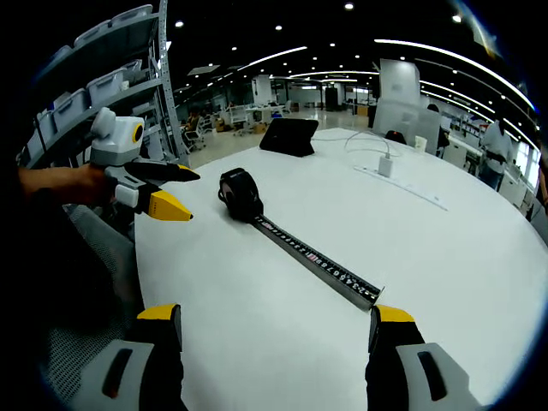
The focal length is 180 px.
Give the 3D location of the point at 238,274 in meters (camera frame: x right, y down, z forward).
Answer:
(-0.051, 0.077, 0.237)

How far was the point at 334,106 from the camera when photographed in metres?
4.70

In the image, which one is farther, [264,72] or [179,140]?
[264,72]

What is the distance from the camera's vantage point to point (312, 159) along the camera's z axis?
1.795 ft

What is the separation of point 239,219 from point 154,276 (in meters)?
0.19

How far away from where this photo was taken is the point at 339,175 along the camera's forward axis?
44.7 centimetres

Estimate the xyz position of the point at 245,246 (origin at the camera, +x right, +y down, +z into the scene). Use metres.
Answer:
(-0.047, 0.044, 0.278)

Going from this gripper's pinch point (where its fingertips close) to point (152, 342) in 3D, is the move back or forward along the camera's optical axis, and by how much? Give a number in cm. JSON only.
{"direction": "back", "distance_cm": 6.7}

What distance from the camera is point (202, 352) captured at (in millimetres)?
148

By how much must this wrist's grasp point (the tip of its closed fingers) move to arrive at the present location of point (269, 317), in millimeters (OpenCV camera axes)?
(-11, 51, 59)

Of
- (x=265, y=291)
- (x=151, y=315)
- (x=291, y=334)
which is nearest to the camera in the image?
(x=151, y=315)

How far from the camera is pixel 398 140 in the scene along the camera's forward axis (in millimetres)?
844

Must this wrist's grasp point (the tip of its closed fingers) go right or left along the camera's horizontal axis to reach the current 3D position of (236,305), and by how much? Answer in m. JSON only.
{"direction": "left", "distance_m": 0.051}

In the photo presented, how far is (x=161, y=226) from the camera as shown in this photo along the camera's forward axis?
13.78 inches

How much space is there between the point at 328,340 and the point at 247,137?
4.31 metres

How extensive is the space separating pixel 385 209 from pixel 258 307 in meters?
0.30

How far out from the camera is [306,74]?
180.24 inches

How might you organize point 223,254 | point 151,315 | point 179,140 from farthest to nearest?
point 179,140 → point 223,254 → point 151,315

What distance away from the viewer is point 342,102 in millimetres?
4659

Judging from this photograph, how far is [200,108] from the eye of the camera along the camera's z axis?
15.698 feet

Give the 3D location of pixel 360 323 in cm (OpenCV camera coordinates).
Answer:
(9.5, 11.8, 16.2)

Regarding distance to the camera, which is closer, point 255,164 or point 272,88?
point 255,164

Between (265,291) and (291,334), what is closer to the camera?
(291,334)

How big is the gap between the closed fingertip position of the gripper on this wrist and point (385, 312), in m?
0.07

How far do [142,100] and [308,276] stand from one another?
157.9 cm

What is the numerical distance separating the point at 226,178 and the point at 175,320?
256mm

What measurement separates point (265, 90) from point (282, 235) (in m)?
6.20
